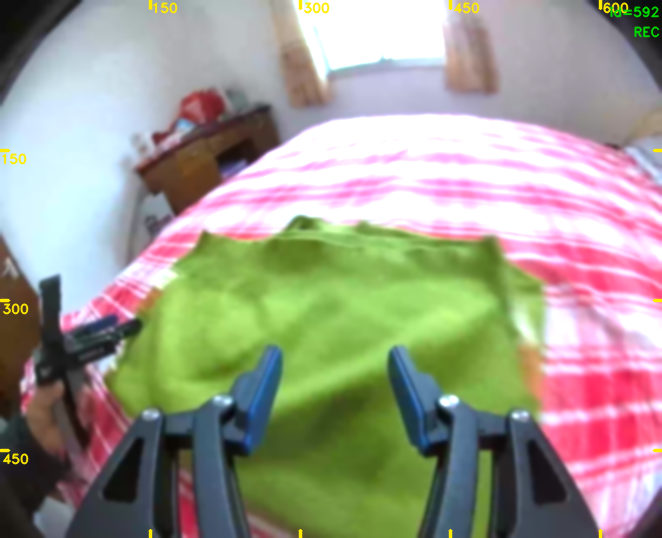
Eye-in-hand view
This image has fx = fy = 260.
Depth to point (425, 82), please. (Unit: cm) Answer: It's about 129.4 centimetres away.
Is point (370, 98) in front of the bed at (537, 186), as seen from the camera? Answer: no
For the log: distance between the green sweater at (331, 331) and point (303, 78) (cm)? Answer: Estimated: 209.2 centimetres.
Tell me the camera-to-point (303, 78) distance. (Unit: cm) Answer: Around 147.9 centimetres.
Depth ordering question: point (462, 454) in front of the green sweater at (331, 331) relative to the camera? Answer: yes
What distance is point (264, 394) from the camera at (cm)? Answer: It's roughly 8.6 centimetres from the lens.
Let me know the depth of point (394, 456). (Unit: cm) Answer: 11.8 centimetres, roughly.
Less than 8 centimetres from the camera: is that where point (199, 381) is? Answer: no
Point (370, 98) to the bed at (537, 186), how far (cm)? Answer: 175.4 centimetres or so.
